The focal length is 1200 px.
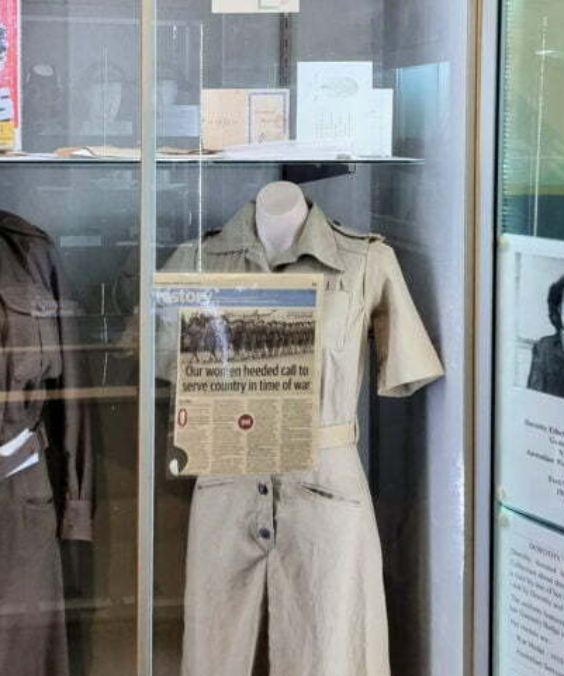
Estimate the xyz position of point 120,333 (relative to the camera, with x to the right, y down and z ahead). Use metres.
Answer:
(-0.31, -0.01, 2.30)

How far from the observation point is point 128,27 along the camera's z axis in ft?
7.12

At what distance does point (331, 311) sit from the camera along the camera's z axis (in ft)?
7.46

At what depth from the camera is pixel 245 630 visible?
7.65 feet

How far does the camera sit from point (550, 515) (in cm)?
212

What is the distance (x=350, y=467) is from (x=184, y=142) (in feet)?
2.26

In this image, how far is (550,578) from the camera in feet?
7.00

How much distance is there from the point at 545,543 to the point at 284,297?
64 cm

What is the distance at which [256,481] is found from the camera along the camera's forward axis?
2292 mm

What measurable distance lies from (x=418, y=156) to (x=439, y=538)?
0.74m

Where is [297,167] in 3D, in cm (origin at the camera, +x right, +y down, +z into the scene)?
(3, -33, 228)

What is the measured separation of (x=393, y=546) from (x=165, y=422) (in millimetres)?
528

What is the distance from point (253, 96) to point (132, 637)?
1101mm

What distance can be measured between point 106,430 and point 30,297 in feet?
0.99

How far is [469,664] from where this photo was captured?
7.54 feet

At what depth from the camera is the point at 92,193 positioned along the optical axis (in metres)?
2.24

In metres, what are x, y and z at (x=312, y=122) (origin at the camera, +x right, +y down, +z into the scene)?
(0.06, -0.41, 2.27)

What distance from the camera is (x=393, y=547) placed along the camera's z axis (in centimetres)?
242
